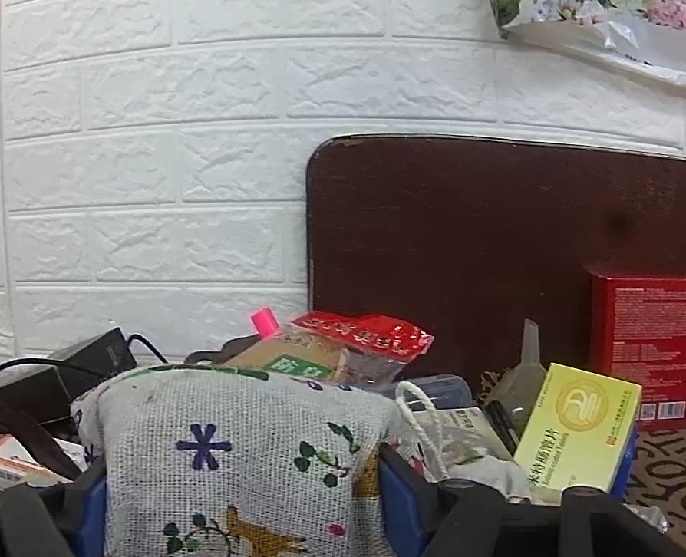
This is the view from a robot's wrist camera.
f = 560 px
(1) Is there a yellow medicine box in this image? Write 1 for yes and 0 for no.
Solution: 1
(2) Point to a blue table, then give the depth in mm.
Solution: Not in frame
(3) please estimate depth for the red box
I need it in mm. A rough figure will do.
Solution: 375
